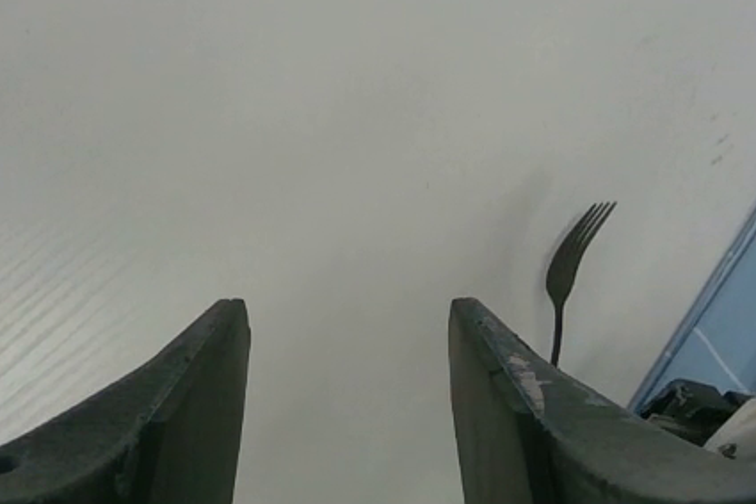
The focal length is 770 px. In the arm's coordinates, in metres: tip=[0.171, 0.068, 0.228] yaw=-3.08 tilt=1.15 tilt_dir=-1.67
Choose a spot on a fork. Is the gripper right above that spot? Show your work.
Fork: pixel (579, 239)
Where the gripper would land: (192, 371)
Offset right in the picture ~ 0.214 m
Offset up in the picture ~ 0.076 m
Picture right, in the arm's axes = (cos(yaw), sin(yaw)) = (cos(-3.08), sin(-3.08)) = (-0.998, -0.062)
Picture up, in the arm's axes = (-sin(yaw), cos(yaw)) = (0.062, -0.998)
Move = offset right * picture right + offset up * picture up = 0.214 * (-0.998, -0.062) + 0.076 * (0.062, -0.998) = (-0.209, -0.089) m
Goal = tip + move = (0.171, 0.068) + (-0.209, -0.089) = (-0.038, -0.021) m
Distance to move = sqrt((-0.209)**2 + (-0.089)**2) = 0.227 m
Lined up (within 0.02 m)? 0.227 >= 0.02, so no
